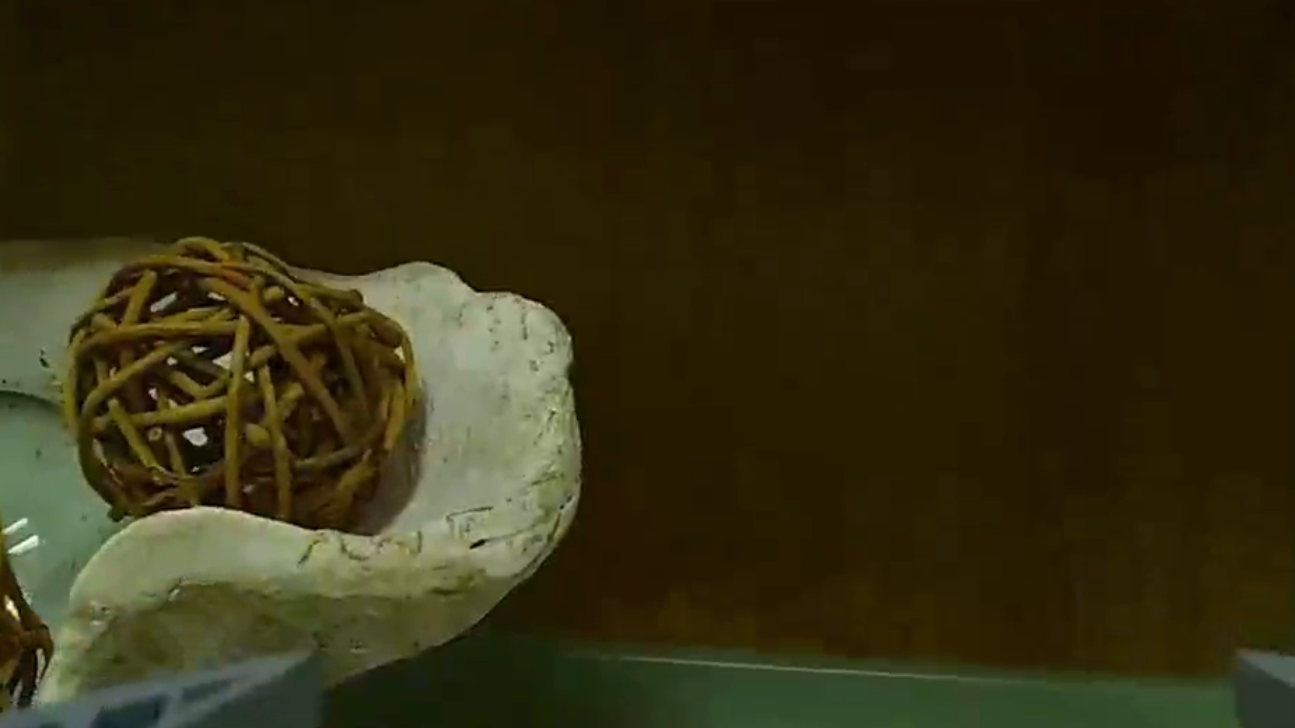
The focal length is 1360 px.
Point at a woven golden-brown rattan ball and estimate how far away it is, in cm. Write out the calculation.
Pixel: (247, 382)
Opposite edges: (66, 371), (417, 392)
Span in the image = √((417 - 66)² + (392 - 371)²) = 352 px
Actual span ≈ 8.4 cm
Distance = focal length × actual span / span in the image = 1360 × 8.4 / 352 = 32.5 cm
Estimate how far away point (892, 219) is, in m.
0.57
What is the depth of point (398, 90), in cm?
57.8
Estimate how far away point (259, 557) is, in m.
0.29
